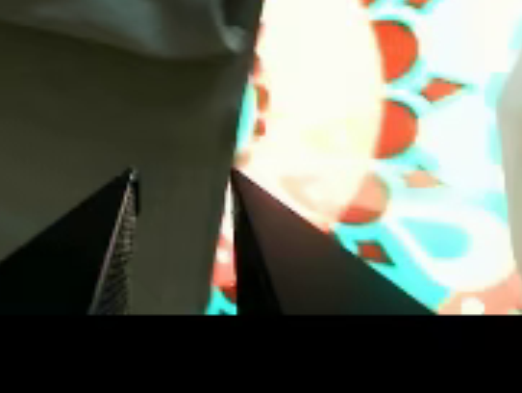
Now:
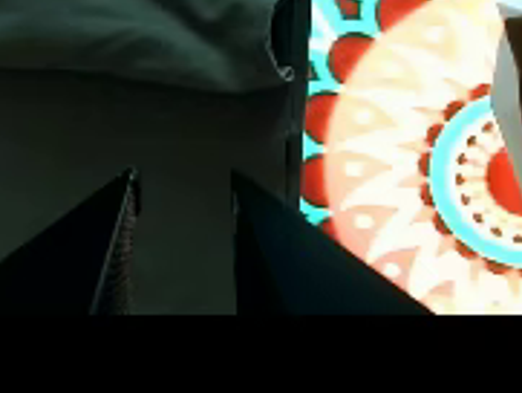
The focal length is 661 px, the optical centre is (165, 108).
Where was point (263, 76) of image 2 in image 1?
[204, 41]
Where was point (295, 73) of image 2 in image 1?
[245, 39]
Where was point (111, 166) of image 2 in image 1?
[1, 131]
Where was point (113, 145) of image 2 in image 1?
[5, 107]
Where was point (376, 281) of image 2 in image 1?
on the gripper
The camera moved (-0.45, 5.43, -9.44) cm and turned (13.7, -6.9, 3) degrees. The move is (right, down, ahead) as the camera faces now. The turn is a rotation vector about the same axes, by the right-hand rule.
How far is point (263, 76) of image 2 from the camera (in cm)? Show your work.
In image 1: (204, 41)
Lens distortion: small
Corrected for the turn = (204, 41) rotated by (-13.7, 6.9, -3) degrees = (286, 196)
Parallax in y = 196 - 76 = 120 px
Pixels from centre = 196 - 108 = 88 px
Depth = (focal length × move down - pixels from centre × move ahead) / parallax = (661 × 5.43 - 88 × (-9.44)) / 120 = (3589.23 - (-830.72)) / 120 = 4419.95 / 120 = 36.8 cm
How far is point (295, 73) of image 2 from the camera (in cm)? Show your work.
In image 1: (245, 39)
Lens distortion: small
Corrected for the turn = (245, 39) rotated by (-13.7, 6.9, -3) degrees = (328, 192)
Parallax in y = 192 - 73 = 119 px
Pixels from centre = 192 - 108 = 84 px
Depth = (focal length × move down - pixels from centre × move ahead) / parallax = (661 × 5.43 - 84 × (-9.44)) / 119 = (3589.23 - (-792.96)) / 119 = 4382.19 / 119 = 36.8 cm
